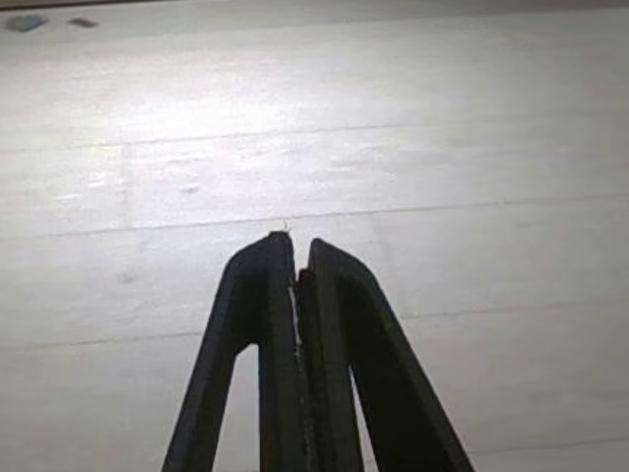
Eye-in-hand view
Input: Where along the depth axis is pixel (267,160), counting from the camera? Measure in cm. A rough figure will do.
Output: I'd say 134cm.
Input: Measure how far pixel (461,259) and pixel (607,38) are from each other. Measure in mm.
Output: It's about 651mm.
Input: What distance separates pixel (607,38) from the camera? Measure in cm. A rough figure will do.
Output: Maybe 165cm.
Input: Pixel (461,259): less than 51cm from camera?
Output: no
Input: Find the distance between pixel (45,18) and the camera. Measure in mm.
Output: 1645mm.
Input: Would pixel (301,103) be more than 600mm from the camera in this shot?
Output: yes
